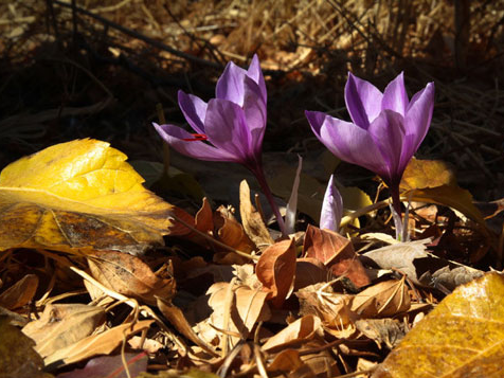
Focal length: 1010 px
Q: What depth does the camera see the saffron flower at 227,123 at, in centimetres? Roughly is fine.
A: 43 cm
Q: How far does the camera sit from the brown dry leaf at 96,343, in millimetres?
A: 402 mm
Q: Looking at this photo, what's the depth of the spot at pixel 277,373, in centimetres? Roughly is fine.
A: 39 cm
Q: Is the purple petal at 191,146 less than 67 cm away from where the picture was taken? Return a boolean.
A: true
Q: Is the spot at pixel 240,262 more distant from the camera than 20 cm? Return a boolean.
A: true
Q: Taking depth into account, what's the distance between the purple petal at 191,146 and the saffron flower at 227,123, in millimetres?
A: 21 mm
